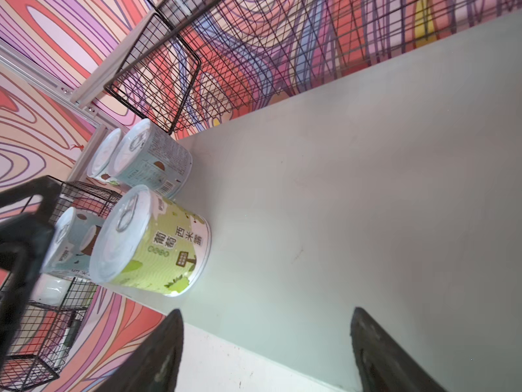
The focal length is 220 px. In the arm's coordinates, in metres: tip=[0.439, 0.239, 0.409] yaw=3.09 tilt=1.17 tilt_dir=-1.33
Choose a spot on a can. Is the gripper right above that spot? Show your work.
Can: at (153, 245)
Going straight down, the gripper lands at: (303, 330)
Offset right in the image ≈ -0.087 m
Offset up in the image ≈ 0.051 m
Image right, in the arm's axes = (cos(yaw), sin(yaw)) = (cos(3.09), sin(3.09)) = (-0.999, 0.052)
Image up, in the arm's axes = (-sin(yaw), cos(yaw)) = (-0.052, -0.999)
Move = offset right · image right + offset up · image up = -0.087 · (-0.999, 0.052) + 0.051 · (-0.052, -0.999) = (0.084, -0.055) m
Target = tip + move = (0.439, 0.239) + (0.084, -0.055) = (0.523, 0.184) m
Distance to move = √(0.084² + (-0.055)²) = 0.100 m
Lined up (within 0.02 m)? 0.100 ≥ 0.02, so no
